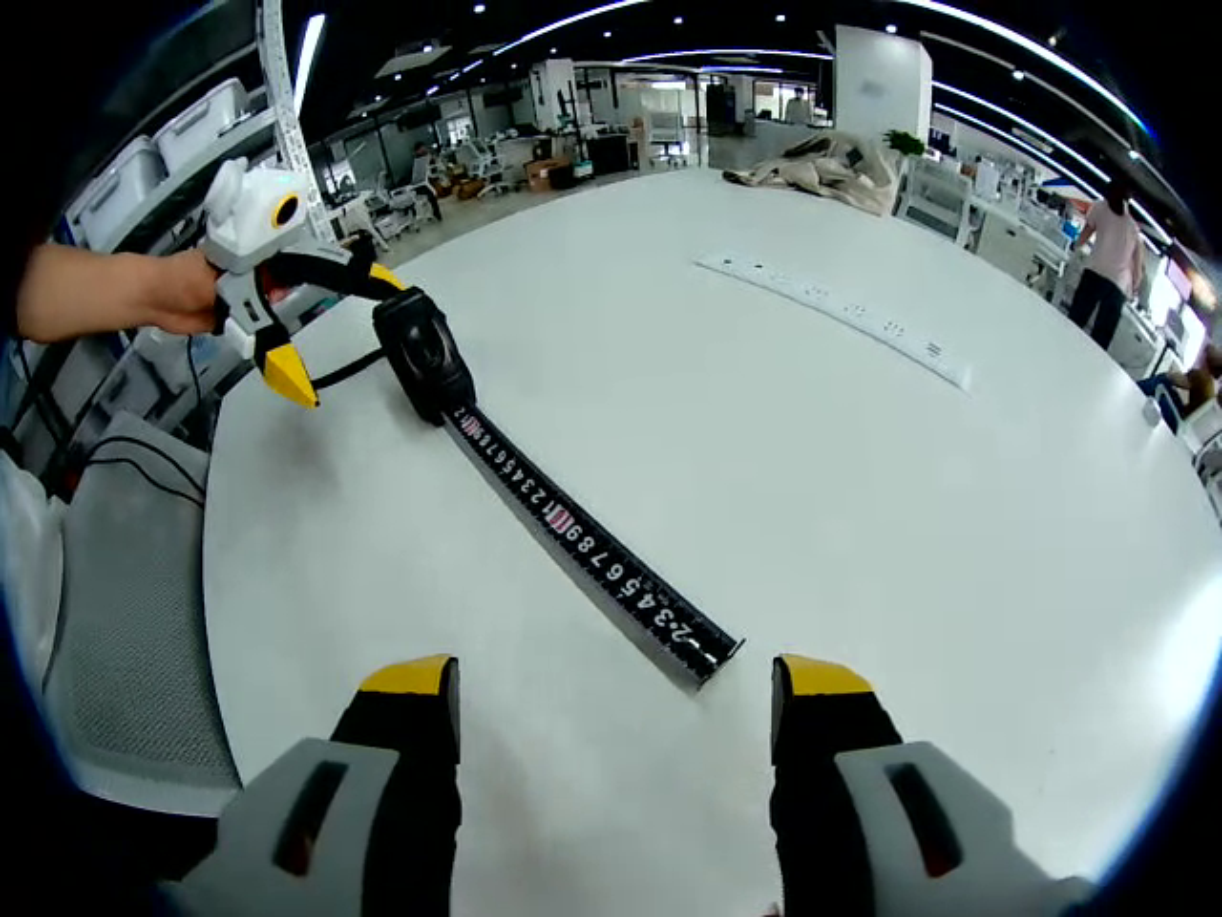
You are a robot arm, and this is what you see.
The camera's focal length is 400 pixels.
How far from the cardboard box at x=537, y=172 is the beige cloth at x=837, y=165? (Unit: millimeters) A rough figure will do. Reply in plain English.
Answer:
The distance is about 4149 millimetres.
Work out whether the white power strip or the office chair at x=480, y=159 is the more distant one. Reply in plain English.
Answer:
That would be the office chair.
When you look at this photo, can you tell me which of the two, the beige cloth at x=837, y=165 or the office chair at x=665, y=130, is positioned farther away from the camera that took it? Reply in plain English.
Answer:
The office chair lies farther out.
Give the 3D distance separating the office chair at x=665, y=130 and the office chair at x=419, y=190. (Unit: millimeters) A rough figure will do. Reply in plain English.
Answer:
roughly 3205 millimetres
